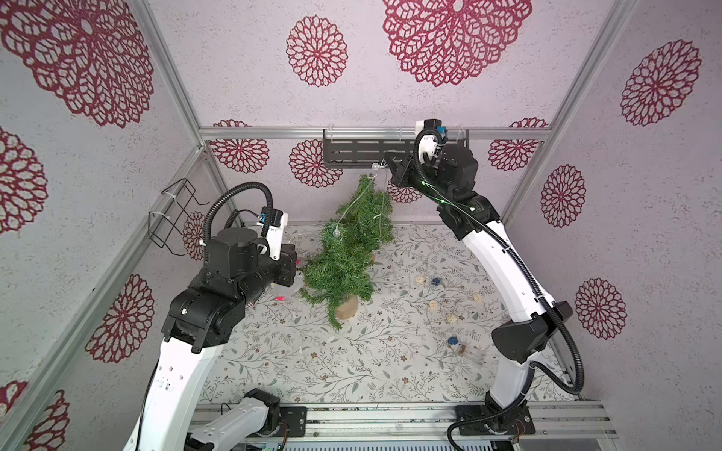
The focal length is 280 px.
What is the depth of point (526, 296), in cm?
47.5
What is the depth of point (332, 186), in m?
1.138
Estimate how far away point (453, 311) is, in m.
0.968
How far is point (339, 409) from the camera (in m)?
0.785
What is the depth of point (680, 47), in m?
0.591
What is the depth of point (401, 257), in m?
1.125
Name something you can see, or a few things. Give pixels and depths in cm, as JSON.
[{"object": "aluminium base rail", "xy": [422, 423], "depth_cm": 76.3}]
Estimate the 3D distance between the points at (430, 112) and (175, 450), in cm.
101.8
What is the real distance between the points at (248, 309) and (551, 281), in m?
1.062
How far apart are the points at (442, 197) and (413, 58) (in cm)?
49.5
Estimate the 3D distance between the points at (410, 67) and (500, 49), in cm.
25.1
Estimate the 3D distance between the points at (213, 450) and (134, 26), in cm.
97.2
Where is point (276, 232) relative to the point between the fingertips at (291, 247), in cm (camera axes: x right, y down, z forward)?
-0.3, -2.7, -10.7
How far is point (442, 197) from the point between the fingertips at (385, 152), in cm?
19.5
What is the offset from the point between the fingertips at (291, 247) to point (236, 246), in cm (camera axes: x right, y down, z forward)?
-2.6, 0.1, -22.1
